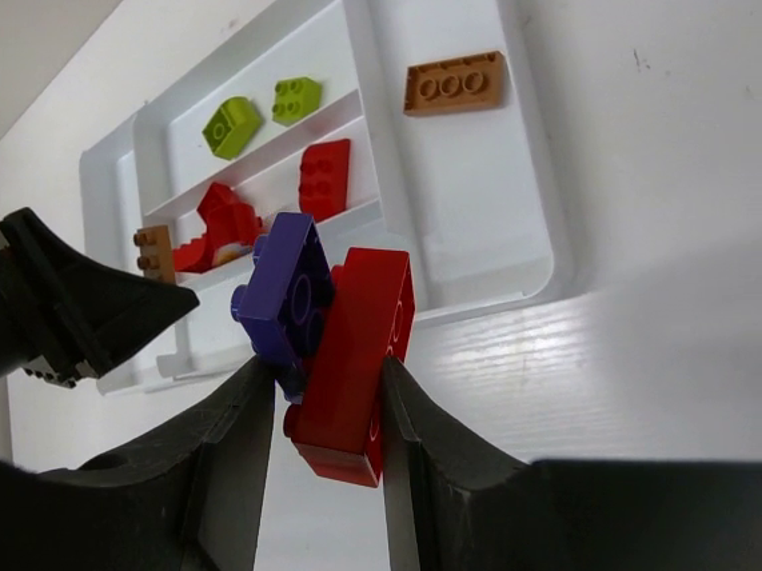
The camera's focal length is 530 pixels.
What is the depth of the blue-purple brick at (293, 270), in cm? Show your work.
Physical size ≈ 3.6 cm
Edge pixels: (261, 358), (313, 219)
Apparent size = √((313 − 261)² + (358 − 219)²) = 148 px
Depth = focal length × physical size / apparent size = 530 × 3.6 / 148 = 12.9 cm
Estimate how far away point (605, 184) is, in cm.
28.3
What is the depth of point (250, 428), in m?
0.110
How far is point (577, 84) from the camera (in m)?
0.294
